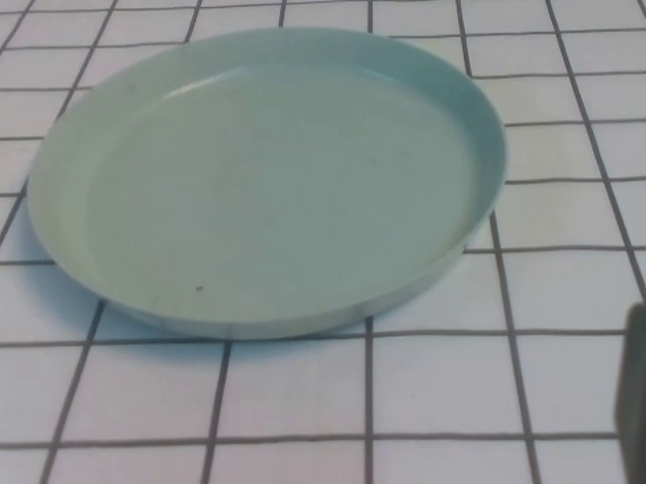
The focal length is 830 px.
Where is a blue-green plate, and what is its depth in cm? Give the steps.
Position in the image: (269, 174)
Edge pixels: (28, 183), (503, 183)
Size in pixels = 503 - 28 = 475 px
Actual size ≈ 18.7 cm
Depth = focal length · actual size / size in pixels = 830 · 18.7 / 475 = 32.7 cm
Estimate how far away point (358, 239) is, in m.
0.323
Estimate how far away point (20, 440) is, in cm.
26.7
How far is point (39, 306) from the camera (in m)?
0.312
